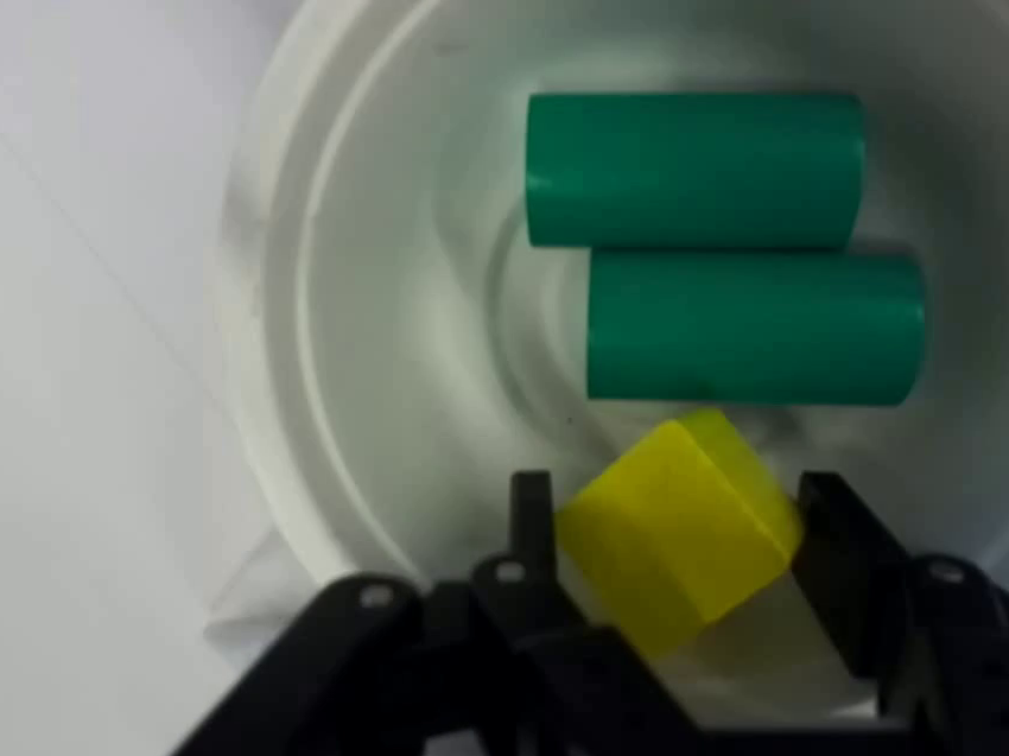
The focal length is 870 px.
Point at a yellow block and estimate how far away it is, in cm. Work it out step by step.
Pixel: (685, 533)
Endpoints: (591, 596), (766, 466)
Size in pixels = sqrt((766 - 591)**2 + (596 - 466)**2) = 218 px
True size ~ 4.0 cm
Depth = focal length * true size / size in pixels = 870 * 4.0 / 218 = 16.0 cm
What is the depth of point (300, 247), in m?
0.16
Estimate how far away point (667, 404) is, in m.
0.18
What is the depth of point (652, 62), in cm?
17.2
